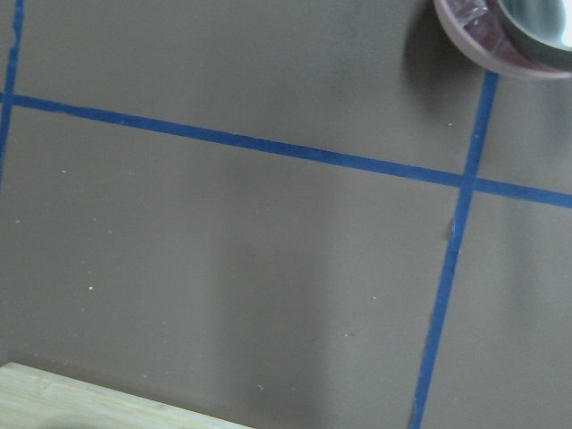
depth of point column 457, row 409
about 31.7 cm

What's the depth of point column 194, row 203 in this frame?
about 35.7 cm

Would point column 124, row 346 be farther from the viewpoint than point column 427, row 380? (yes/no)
yes

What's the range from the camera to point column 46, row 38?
about 38.0 cm

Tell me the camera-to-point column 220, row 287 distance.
about 35.6 cm

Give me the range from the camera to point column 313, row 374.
about 34.2 cm

